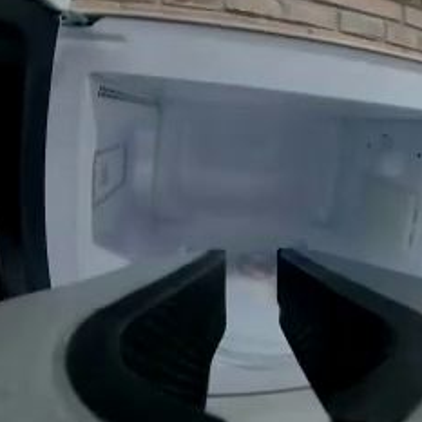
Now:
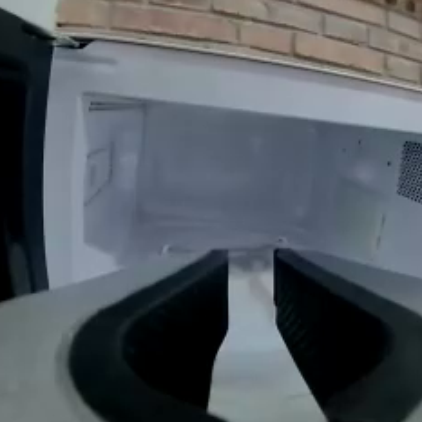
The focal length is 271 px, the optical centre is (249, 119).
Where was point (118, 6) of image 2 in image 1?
[130, 6]
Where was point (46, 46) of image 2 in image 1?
[50, 19]
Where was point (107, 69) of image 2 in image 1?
[117, 46]
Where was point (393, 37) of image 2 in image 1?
[411, 31]
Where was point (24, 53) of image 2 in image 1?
[25, 21]
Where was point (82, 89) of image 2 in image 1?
[90, 69]
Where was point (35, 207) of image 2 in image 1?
[35, 197]
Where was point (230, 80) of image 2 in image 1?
[251, 56]
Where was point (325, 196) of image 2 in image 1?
[349, 196]
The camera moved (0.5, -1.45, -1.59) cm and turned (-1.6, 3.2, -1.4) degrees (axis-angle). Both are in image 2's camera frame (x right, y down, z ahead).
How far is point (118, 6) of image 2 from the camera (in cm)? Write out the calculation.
In image 1: (130, 6)
Lens distortion: too large to triangulate
Depth ≈ 46.5 cm
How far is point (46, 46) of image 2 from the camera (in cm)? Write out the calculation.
In image 1: (50, 19)
Lens distortion: too large to triangulate
Depth ≈ 11.4 cm
